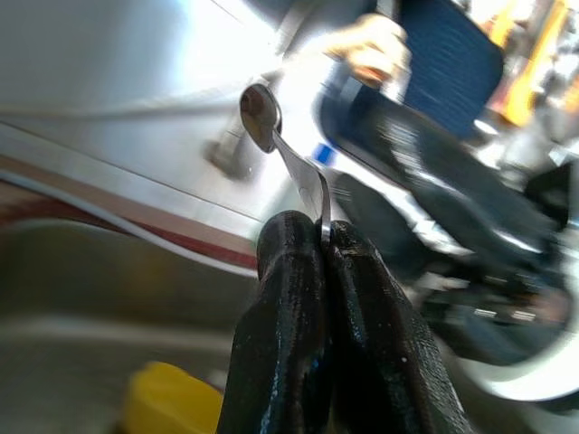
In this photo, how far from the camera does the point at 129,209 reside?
0.47m

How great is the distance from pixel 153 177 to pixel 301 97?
24.9cm

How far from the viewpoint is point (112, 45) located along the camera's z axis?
40.7cm

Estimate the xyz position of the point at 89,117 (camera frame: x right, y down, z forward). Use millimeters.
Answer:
(-241, -118, 424)

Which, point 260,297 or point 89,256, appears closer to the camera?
point 260,297

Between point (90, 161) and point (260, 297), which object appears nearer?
point (260, 297)

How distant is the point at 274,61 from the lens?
49.7cm

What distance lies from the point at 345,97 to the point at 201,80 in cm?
20.8

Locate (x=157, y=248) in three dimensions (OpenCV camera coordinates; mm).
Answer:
(-166, 38, 443)

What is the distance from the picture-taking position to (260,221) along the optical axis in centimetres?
61.6

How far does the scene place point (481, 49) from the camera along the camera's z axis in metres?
0.55

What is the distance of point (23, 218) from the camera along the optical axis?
342 millimetres

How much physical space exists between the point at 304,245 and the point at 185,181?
18.63 inches

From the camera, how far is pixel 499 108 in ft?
2.16

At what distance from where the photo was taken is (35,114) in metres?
0.40

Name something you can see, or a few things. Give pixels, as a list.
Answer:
- spoon (270, 136)

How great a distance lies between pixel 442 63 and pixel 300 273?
57.3 cm

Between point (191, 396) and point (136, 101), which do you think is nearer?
point (191, 396)
